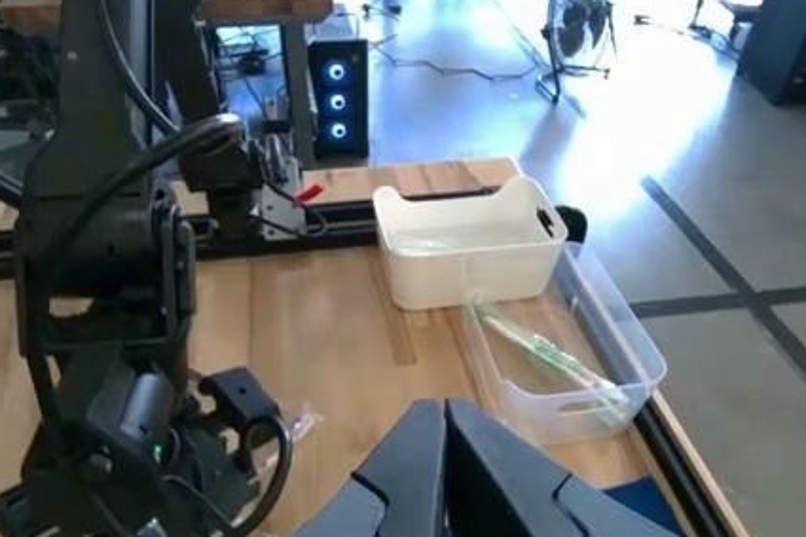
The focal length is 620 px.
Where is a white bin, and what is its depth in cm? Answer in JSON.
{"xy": [501, 228], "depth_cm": 74.4}
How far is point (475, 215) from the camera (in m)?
0.741
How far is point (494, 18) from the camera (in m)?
3.924
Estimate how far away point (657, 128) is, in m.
2.869
